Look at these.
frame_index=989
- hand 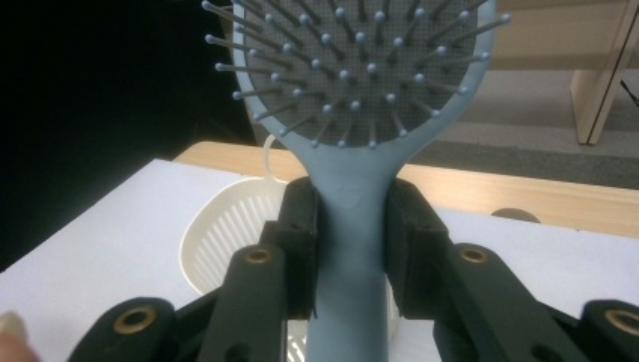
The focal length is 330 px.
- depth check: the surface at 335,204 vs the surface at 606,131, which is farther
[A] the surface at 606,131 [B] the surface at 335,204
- [A]
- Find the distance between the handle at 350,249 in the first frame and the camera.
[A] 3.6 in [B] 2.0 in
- [A]
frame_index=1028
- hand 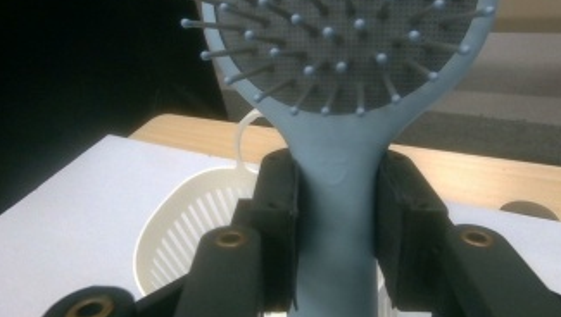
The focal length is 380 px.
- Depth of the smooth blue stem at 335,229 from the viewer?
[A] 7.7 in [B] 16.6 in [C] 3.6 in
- [C]
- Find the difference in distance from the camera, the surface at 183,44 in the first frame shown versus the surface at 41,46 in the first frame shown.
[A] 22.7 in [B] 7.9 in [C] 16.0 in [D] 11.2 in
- [C]
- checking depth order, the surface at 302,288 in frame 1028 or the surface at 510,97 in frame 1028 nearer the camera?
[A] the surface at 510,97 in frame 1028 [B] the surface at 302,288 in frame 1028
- [B]
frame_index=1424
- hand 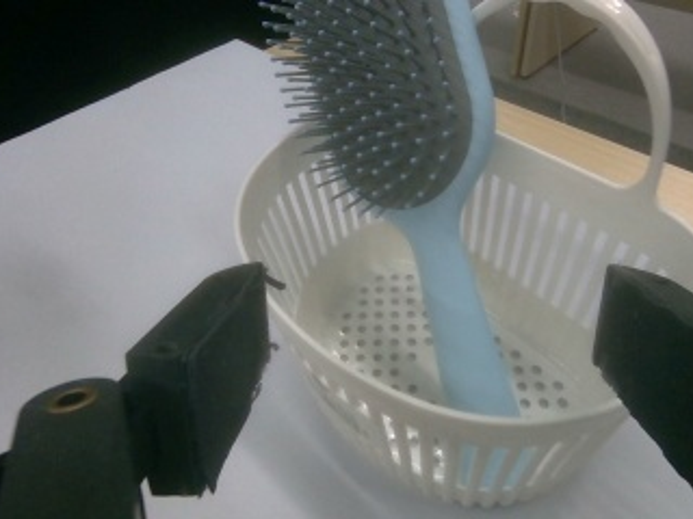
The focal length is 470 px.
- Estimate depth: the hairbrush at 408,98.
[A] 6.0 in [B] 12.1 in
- [A]
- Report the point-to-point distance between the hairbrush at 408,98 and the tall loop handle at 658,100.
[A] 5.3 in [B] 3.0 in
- [B]
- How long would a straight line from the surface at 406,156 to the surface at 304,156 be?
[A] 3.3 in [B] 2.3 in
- [B]
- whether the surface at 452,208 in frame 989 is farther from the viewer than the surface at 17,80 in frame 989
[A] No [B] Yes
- [A]
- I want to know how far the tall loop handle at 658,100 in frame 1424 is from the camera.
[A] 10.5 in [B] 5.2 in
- [B]
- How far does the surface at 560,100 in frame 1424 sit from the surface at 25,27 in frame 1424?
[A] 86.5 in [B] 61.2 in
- [B]
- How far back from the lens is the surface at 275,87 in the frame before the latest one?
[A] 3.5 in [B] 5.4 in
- [A]
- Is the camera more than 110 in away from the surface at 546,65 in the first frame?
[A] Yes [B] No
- [B]
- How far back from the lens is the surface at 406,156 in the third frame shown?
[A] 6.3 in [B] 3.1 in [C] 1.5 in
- [A]
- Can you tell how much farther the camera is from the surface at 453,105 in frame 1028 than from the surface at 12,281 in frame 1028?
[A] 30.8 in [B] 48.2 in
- [B]
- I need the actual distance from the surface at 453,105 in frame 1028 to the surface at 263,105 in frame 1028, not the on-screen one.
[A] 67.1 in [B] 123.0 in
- [A]
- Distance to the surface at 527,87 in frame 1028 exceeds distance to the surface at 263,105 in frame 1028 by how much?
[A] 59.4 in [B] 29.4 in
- [A]
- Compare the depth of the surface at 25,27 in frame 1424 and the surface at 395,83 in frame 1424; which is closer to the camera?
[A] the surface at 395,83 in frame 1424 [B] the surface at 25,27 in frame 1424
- [A]
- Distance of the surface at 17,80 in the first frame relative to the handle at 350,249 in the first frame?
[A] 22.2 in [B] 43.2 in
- [B]
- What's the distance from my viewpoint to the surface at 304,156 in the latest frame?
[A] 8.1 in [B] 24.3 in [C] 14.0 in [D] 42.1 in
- [A]
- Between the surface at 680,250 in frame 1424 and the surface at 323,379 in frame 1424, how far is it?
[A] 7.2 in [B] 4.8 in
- [B]
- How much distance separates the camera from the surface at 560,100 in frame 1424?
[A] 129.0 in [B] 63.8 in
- [B]
